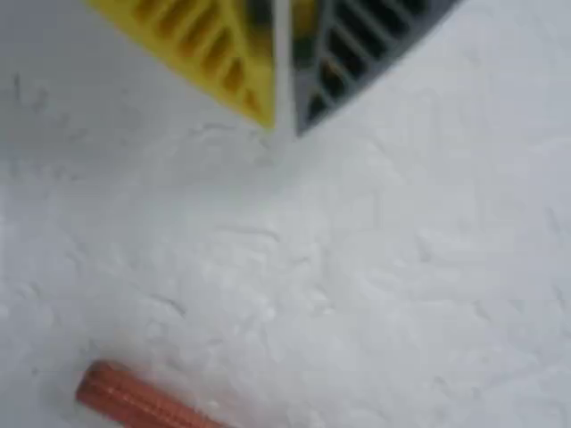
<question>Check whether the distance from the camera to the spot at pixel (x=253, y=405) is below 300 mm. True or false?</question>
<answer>true</answer>
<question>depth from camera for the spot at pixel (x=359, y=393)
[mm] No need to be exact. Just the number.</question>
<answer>138</answer>
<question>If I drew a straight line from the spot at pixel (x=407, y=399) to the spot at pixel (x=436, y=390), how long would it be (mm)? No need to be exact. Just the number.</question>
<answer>10</answer>
